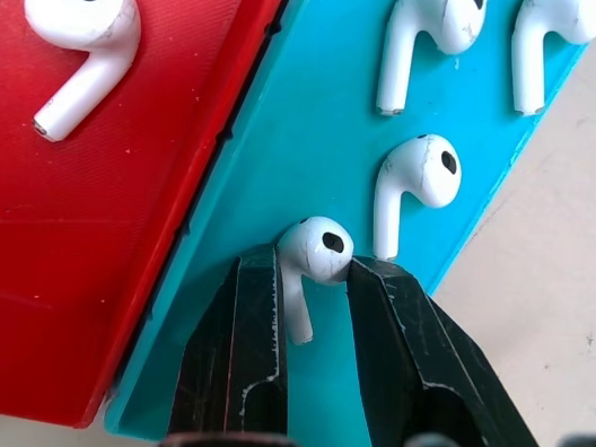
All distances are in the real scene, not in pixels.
The direct distance between point (115, 358) and point (595, 275) works out to 14cm.
The direct distance between point (38, 317) and point (238, 11) works out to 7cm.
The direct distance between point (191, 99) and point (358, 183) works out to 4cm.
The image puts point (595, 275) at a depth of 14cm.
Looking through the camera, point (38, 317) is about 9cm away.
